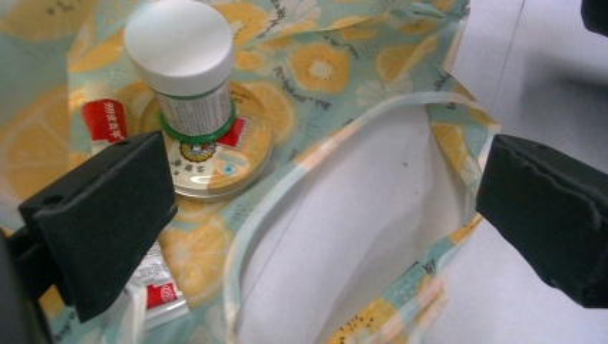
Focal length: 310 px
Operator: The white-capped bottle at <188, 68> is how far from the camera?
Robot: It's 4.6 in away.
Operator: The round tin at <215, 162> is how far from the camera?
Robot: It's 6.3 in away.
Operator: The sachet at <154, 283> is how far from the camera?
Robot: It's 5.6 in away.
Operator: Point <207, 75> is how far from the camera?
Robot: It's 4.7 in away.
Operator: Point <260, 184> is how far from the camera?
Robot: It's 6.6 in away.
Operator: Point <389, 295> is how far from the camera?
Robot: It's 6.0 in away.
